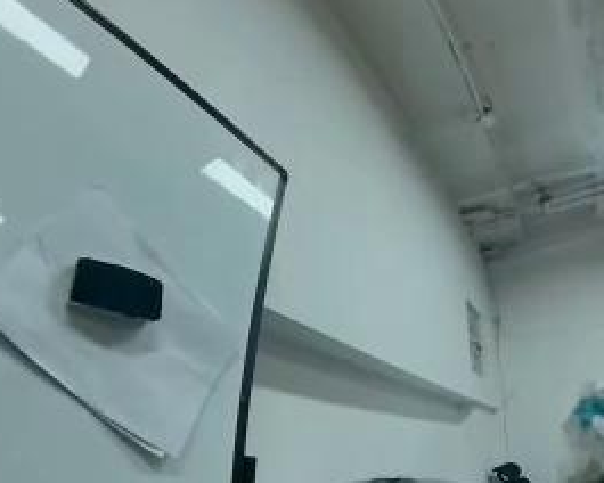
The camera sees the point at [573, 135] at a depth of 2.1 m.
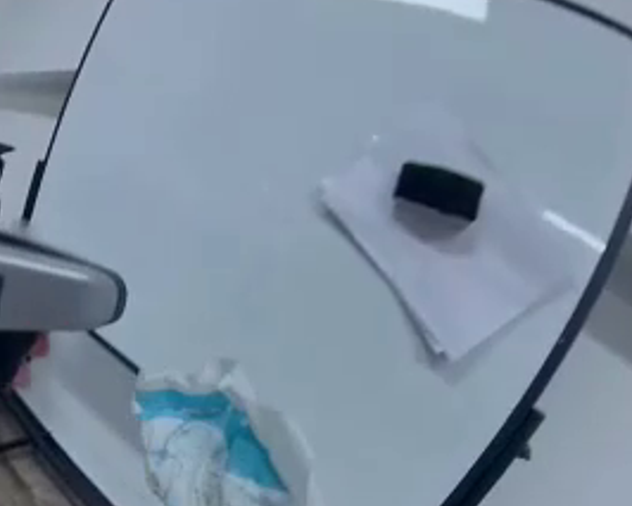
The camera sees the point at [248, 179] at a depth of 0.6 m.
